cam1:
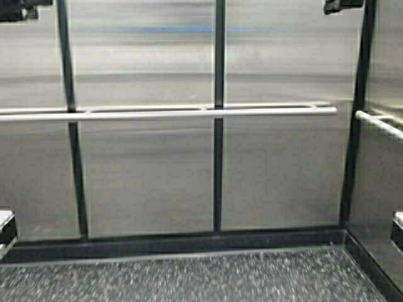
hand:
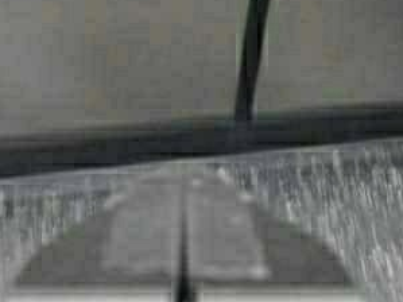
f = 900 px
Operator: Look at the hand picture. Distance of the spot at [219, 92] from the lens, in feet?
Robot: About 5 ft.
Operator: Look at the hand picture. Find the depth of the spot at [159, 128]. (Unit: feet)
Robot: About 5 ft.
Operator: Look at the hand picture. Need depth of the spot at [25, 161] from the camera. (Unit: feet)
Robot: About 5 ft.
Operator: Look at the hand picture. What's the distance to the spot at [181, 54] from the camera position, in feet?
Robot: About 4 ft.
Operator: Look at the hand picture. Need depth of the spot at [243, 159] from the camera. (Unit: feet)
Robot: About 5 ft.
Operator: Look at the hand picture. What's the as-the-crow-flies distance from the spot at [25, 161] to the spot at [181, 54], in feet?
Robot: About 1 ft.
